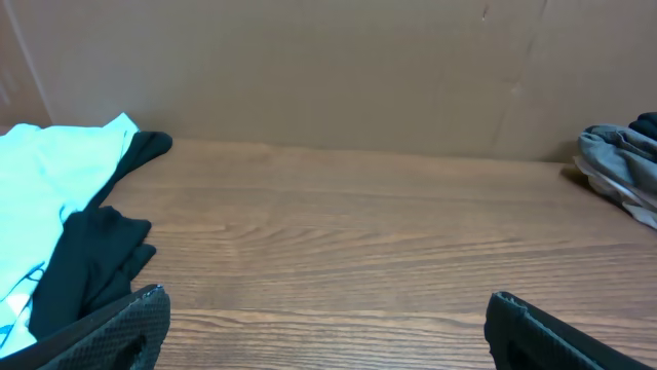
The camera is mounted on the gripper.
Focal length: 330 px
### Before grasping the black cloth located at <101, 255>, does the gripper need to go left? (yes/no)
yes

### How far does the arm still need to advance before the fingertips are even with the black cloth located at <101, 255>? In meters, please.
0.17

